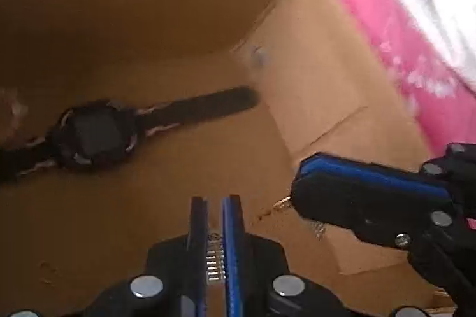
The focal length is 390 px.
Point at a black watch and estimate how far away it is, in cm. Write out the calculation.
Location: (97, 134)
Opposite edges: (90, 103), (106, 168)
Size in pixels = sqrt((106 - 90)^2 + (168 - 103)^2) = 67 px
Actual size ≈ 4.2 cm
Depth = focal length * actual size / size in pixels = 390 * 4.2 / 67 = 24.4 cm
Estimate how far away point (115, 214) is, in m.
0.227
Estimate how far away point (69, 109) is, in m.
0.231
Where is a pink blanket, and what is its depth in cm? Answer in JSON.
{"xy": [450, 114], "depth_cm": 40.3}
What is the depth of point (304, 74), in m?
0.277
